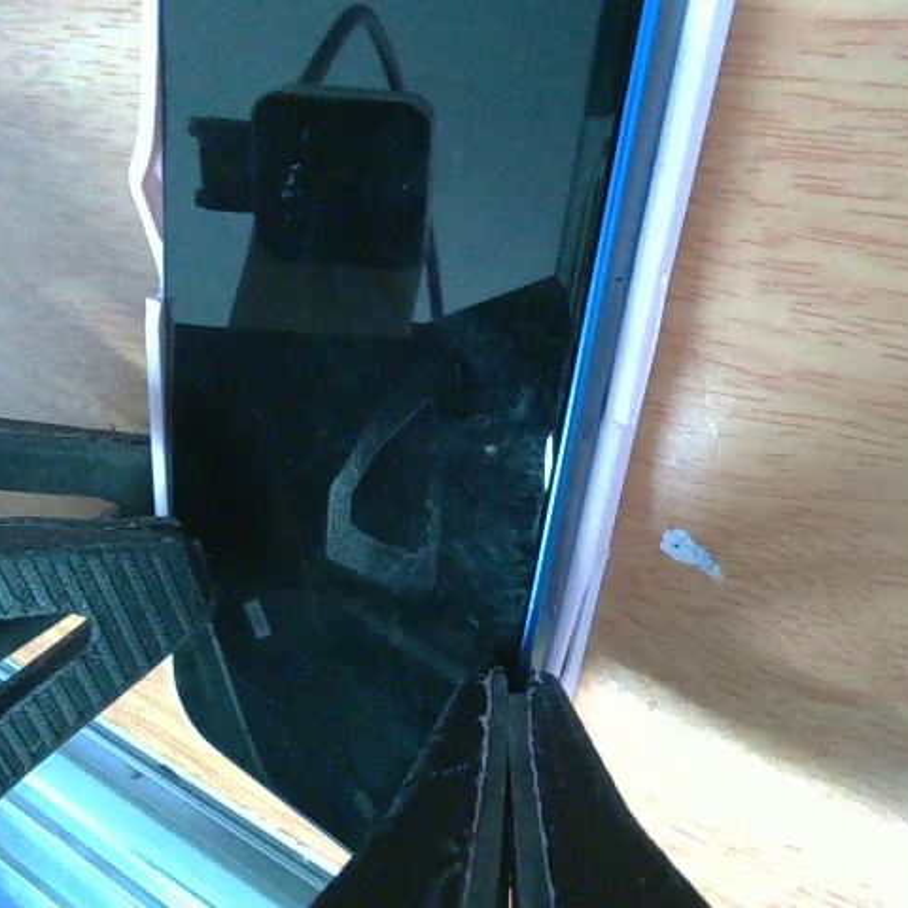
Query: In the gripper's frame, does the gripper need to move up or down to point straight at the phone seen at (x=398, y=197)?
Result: up
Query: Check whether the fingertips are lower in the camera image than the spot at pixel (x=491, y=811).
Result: no
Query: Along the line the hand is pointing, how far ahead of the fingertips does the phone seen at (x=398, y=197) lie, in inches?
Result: about 0.9 inches
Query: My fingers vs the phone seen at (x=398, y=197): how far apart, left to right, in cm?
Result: 1.4 centimetres left
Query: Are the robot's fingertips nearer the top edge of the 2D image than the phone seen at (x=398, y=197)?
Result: no
